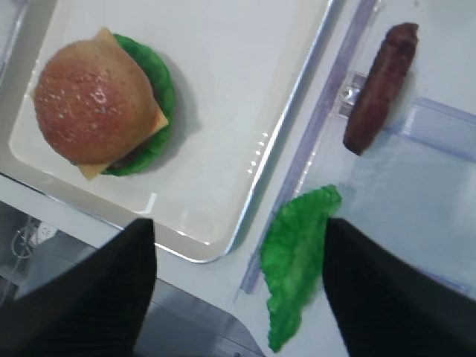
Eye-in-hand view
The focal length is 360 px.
### what correction lines the end effector up with the spare patty at (x=378, y=85)? horizontal and vertical
right: 0.078 m, up: 0.036 m

### How far does the arm still need to advance before the fingertips are even with the spare patty at (x=378, y=85)?
0.100 m

